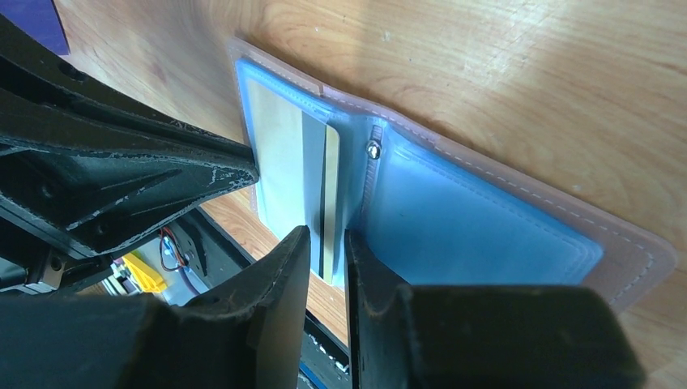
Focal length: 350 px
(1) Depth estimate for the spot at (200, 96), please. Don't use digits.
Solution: twenty centimetres
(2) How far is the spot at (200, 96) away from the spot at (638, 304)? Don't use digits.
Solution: twenty-one centimetres
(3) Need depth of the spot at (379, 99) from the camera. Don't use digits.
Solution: eleven centimetres
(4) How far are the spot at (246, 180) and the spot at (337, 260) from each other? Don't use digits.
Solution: six centimetres
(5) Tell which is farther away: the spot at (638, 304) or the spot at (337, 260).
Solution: the spot at (337, 260)
